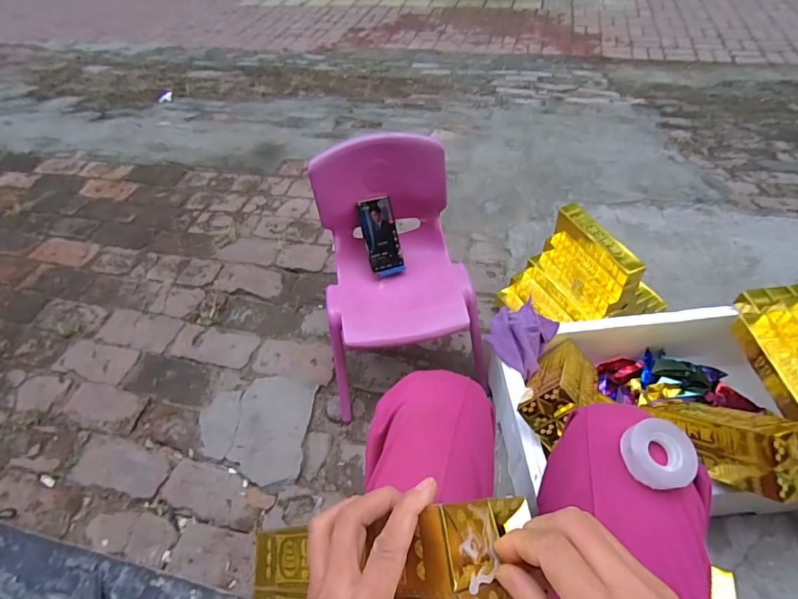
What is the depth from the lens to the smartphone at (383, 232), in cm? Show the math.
Opposite edges: (371, 199), (390, 275)
Actual size across the line of sight ≈ 17.2 cm
Size in the image = √((390 - 371)² + (275 - 199)²) = 78 px
Focal length ≈ 430 px
Distance from the camera = focal length · actual size / size in the image = 430 · 17.2 / 78 = 94.8 cm
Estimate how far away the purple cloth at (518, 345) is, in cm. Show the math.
Opposite edges: (490, 323), (538, 366)
Actual size across the line of sight ≈ 12.7 cm
Size in the image = √((538 - 490)² + (366 - 323)²) = 64 px
Distance from the camera = focal length · actual size / size in the image = 430 · 12.7 / 64 = 85.3 cm
